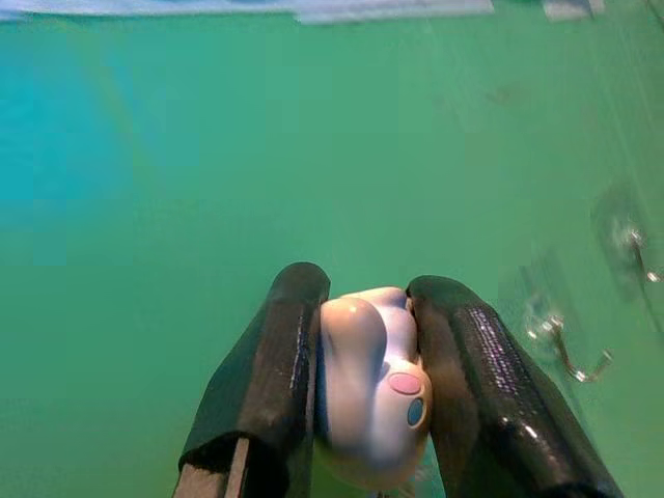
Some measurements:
Prompt: Which is closer to the camera if you compare the spot at pixel (390, 203) and the green board @ (157, 156)?
a. the spot at pixel (390, 203)
b. the green board @ (157, 156)
Response: b. the green board @ (157, 156)

Prompt: Compare the depth of the spot at pixel (403, 106) and the glossy white plastic key fob @ (368, 385); which is closer to the camera?
a. the spot at pixel (403, 106)
b. the glossy white plastic key fob @ (368, 385)
Response: b. the glossy white plastic key fob @ (368, 385)

Prompt: What's the distance from my viewpoint to the spot at pixel (20, 474)?
a. 4.4 inches
b. 3.1 inches
Response: b. 3.1 inches

